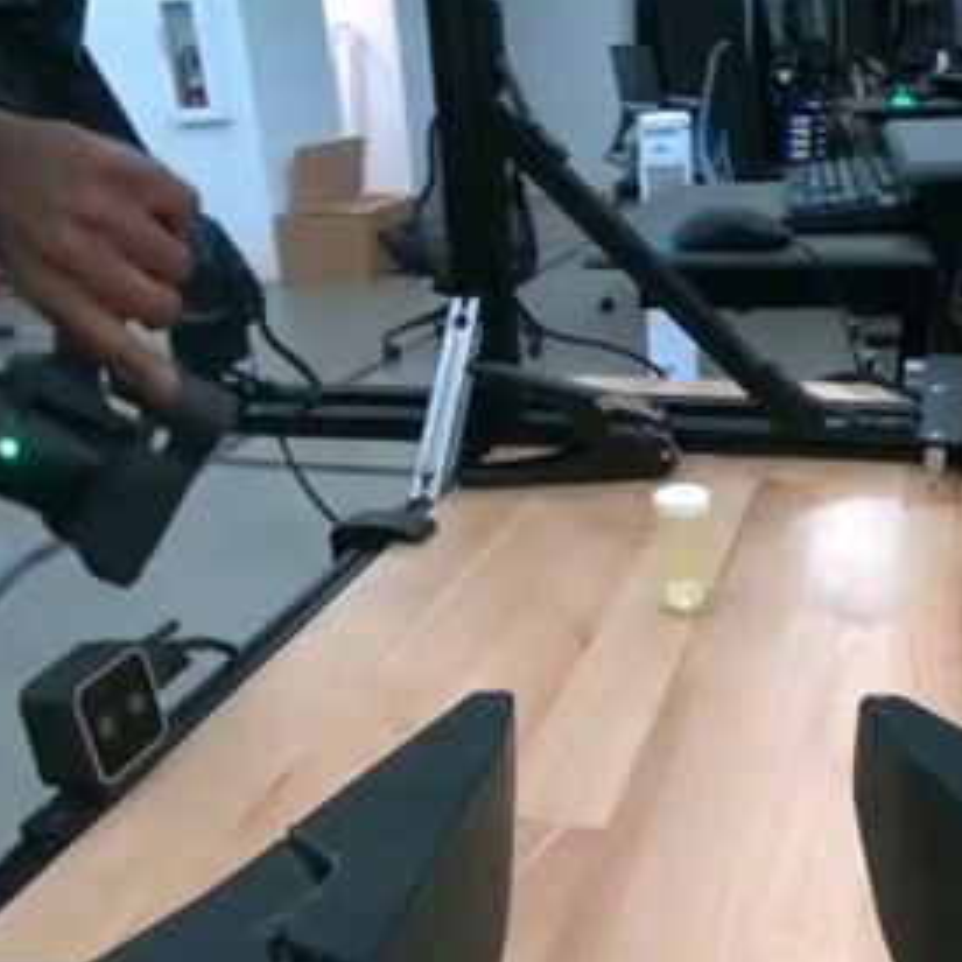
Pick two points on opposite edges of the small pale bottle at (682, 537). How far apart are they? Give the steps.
Actual span ≈ 6.8 cm
Edges: (679, 483), (687, 613)
Apparent span = √((687 - 679)² + (613 - 483)²) = 130 px
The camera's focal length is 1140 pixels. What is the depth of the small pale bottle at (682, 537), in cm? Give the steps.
Depth = focal length · actual span / apparent span = 1140 · 6.8 / 130 = 59.6 cm
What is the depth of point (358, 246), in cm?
492.5
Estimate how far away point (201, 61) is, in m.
4.785
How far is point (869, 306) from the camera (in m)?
1.150
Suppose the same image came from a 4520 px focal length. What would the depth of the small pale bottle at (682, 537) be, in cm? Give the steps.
Depth = focal length · actual span / apparent span = 4520 · 6.8 / 130 = 236.4 cm
